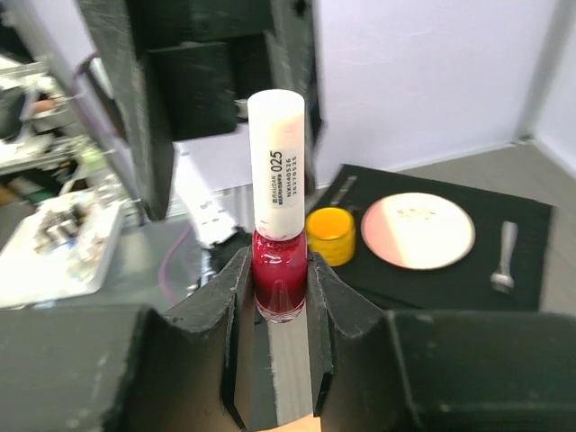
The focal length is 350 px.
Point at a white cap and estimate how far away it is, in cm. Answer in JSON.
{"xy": [276, 112], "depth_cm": 8.9}
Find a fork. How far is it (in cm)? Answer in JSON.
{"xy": [502, 283], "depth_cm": 59.7}
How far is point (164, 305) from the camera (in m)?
0.702
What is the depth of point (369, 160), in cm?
93.0
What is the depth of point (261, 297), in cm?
12.9
